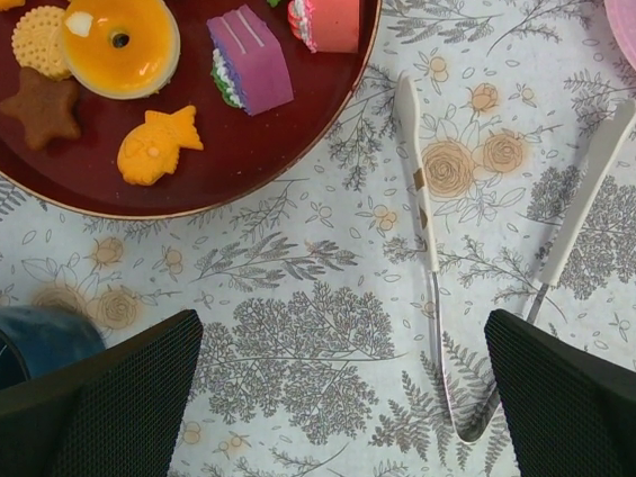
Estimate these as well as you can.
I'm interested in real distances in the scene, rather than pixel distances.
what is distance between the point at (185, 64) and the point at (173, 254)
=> As the crow flies, the point at (185, 64) to the point at (173, 254) is 12.8 cm.
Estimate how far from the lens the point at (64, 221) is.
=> The point at (64, 221) appears at a camera distance of 33.9 cm.
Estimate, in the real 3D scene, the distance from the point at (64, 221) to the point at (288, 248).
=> The straight-line distance between the point at (64, 221) and the point at (288, 248) is 15.4 cm.
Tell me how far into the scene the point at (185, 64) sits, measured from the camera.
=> The distance from the camera to the point at (185, 64) is 33.5 cm.
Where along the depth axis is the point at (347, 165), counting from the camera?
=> The distance from the camera to the point at (347, 165) comes out to 32.7 cm.
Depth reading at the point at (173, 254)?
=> Measured from the camera, the point at (173, 254) is 33.2 cm away.
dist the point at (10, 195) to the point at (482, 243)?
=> Going straight from the point at (10, 195) to the point at (482, 243) covers 32.1 cm.
